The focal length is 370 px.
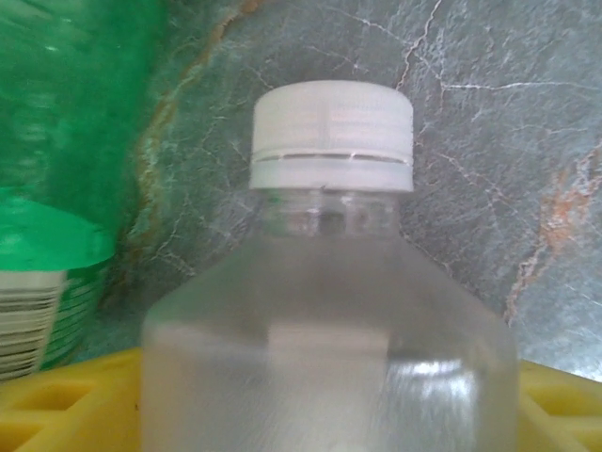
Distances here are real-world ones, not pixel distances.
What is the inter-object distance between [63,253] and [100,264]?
1.4 cm

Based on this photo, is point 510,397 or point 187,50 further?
point 187,50

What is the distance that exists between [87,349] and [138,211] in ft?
0.157

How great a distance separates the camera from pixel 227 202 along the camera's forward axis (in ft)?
0.348

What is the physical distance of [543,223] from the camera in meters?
0.093

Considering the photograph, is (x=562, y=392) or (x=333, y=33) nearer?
(x=562, y=392)

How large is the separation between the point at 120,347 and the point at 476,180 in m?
0.114

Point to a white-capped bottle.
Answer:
(329, 358)

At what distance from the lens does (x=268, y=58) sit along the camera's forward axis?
10.2 centimetres

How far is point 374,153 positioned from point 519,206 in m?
0.049

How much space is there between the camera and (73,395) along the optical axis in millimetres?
72

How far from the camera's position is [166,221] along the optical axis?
0.109 metres

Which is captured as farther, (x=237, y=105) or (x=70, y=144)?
(x=237, y=105)

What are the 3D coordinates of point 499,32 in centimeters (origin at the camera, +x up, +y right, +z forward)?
(4.9, 5.1, 9.2)

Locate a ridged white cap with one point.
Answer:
(331, 137)

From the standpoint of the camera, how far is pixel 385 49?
97 mm

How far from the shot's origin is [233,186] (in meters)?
0.105

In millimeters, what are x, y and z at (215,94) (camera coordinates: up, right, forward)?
(38, -23, 105)

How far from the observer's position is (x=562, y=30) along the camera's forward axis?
9.0cm
